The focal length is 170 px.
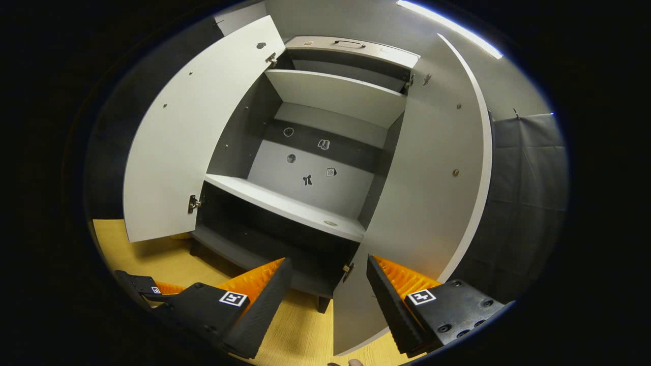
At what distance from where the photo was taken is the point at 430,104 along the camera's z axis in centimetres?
20.1

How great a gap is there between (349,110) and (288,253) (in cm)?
66.2

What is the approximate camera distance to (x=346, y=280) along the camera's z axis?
1.110 feet

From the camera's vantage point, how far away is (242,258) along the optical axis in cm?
41.2

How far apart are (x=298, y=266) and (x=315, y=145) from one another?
51.6 cm

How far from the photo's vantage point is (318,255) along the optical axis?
0.617m

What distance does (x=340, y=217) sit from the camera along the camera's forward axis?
0.559 meters

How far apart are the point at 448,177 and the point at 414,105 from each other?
25.4 cm

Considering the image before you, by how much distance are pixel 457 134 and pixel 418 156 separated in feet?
0.315

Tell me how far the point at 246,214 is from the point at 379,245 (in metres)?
0.584

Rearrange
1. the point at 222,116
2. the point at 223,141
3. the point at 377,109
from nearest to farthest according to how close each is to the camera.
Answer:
the point at 222,116
the point at 223,141
the point at 377,109

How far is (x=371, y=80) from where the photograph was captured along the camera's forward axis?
19.73 inches

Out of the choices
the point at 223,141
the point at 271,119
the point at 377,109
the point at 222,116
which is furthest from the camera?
the point at 271,119

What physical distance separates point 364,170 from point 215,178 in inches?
20.27

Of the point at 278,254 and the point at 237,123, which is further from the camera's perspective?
the point at 278,254

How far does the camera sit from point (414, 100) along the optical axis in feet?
0.936

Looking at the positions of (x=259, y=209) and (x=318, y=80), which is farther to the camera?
(x=259, y=209)

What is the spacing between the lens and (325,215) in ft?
1.610

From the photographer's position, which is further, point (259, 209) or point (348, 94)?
point (259, 209)

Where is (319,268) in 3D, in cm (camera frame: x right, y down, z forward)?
(-2.4, 33.9, 52.9)

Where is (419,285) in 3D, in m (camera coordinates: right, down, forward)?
(0.063, 0.076, 0.077)

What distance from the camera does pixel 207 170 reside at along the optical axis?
365mm

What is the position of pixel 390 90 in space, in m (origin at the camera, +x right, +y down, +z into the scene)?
(0.188, -0.318, 0.365)
